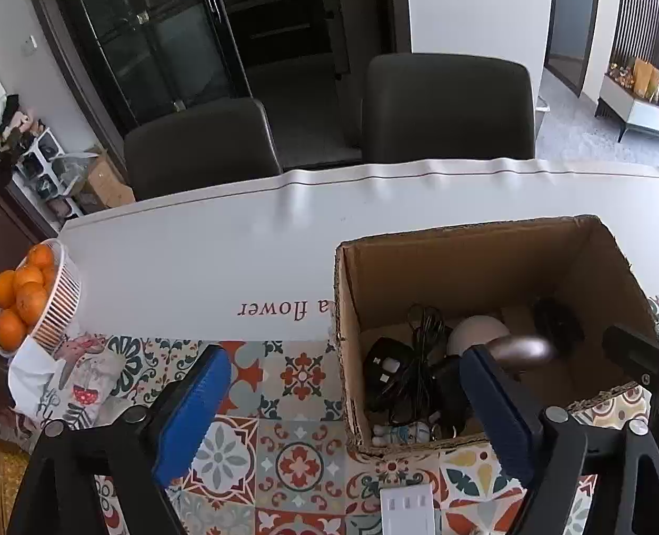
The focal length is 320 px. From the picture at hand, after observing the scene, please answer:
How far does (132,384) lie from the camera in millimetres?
367

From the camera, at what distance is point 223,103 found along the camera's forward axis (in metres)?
0.539

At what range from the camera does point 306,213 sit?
486mm

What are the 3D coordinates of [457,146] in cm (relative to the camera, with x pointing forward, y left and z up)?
(62.9, -27.7, 26.3)

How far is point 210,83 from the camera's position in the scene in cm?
130.2

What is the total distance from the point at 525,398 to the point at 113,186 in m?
2.006

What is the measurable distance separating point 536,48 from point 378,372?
57.20 inches

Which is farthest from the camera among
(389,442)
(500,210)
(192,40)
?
(192,40)

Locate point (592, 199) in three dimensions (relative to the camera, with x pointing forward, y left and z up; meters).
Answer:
(0.407, -0.447, 0.115)

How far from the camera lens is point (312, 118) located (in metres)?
2.050

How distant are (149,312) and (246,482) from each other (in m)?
0.284

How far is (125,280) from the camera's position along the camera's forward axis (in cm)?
47.8

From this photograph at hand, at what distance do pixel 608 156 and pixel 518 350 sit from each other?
2.301 meters

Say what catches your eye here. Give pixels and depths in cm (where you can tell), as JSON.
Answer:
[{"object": "plain white cloth", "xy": [244, 231], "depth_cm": 48.9}, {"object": "flat white power strip", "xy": [408, 520], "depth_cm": 22.4}, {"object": "folded printed cloth", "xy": [70, 378]}]

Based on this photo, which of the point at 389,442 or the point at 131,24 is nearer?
the point at 389,442

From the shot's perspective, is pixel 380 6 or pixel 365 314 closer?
pixel 365 314

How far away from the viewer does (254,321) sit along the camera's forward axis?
395mm

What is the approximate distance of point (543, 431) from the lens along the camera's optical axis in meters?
0.062
